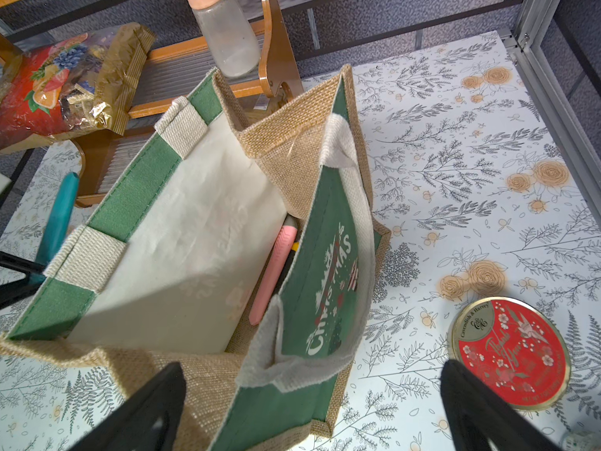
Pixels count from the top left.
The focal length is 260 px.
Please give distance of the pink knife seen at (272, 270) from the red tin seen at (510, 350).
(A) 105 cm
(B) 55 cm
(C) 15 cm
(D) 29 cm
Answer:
(D) 29 cm
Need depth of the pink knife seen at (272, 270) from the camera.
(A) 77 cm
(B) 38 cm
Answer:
(B) 38 cm
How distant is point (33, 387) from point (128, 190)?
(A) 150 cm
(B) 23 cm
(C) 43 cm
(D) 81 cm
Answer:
(C) 43 cm
